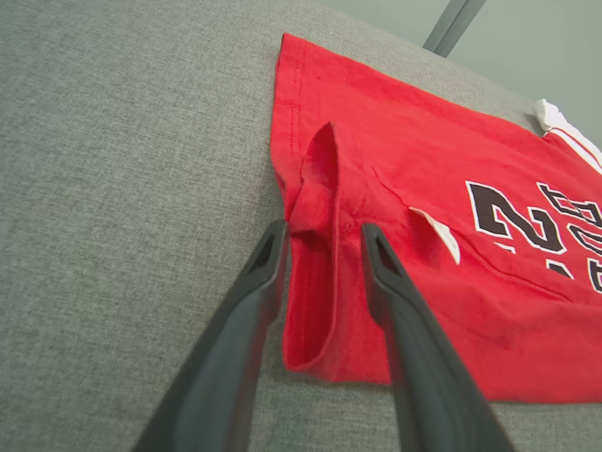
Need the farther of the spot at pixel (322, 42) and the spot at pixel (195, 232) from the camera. spot at pixel (322, 42)
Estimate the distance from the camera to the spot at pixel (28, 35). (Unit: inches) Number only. 6.2
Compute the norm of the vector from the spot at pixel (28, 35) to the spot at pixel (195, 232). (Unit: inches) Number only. 5.8
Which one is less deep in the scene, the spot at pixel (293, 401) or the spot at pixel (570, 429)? spot at pixel (293, 401)
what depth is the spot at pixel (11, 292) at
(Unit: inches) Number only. 4.1
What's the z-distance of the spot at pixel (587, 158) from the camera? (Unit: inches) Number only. 11.0
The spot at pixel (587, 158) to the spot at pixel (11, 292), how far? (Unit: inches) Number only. 17.0
